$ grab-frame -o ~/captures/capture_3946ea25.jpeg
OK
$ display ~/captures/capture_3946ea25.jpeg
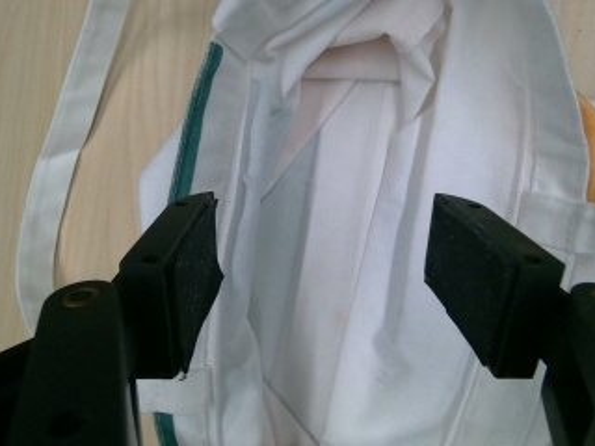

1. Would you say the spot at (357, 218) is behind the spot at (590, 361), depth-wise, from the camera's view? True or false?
true
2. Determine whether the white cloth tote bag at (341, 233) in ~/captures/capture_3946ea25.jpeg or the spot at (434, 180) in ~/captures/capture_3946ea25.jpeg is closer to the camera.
the spot at (434, 180) in ~/captures/capture_3946ea25.jpeg
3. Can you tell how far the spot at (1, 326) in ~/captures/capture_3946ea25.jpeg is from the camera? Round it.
roughly 0.30 meters
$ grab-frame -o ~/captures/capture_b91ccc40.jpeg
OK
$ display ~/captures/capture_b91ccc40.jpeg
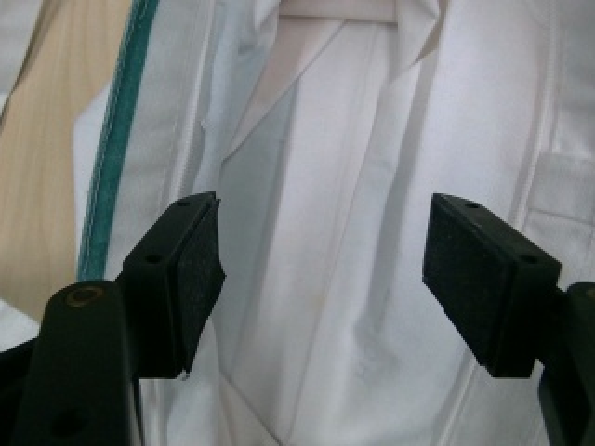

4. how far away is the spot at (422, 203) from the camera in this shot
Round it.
roughly 0.18 meters
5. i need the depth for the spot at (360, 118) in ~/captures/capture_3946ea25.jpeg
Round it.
roughly 0.25 meters
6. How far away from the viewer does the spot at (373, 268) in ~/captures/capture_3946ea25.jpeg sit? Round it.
roughly 0.24 meters
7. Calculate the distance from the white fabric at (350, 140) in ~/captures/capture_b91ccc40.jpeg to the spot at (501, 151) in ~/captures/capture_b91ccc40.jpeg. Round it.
roughly 0.07 meters
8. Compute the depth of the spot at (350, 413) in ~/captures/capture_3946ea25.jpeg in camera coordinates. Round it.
roughly 0.24 meters
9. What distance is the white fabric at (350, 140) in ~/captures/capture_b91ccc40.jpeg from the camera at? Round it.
roughly 0.21 meters
